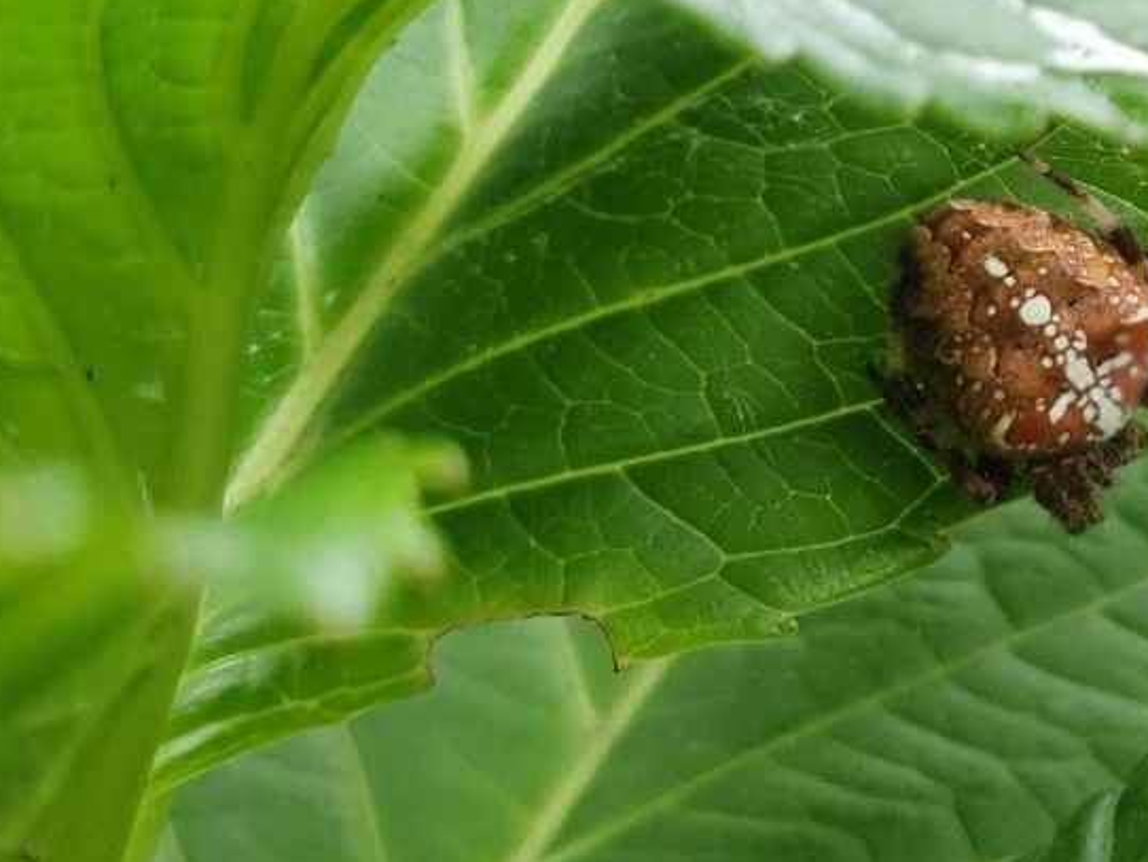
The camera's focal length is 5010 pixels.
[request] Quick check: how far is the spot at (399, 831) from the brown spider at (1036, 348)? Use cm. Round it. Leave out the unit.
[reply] 5
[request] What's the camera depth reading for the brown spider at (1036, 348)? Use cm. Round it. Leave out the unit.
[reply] 22
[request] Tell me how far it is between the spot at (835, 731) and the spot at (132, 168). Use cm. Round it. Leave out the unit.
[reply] 6
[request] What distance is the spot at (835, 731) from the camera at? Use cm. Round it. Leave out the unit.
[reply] 25
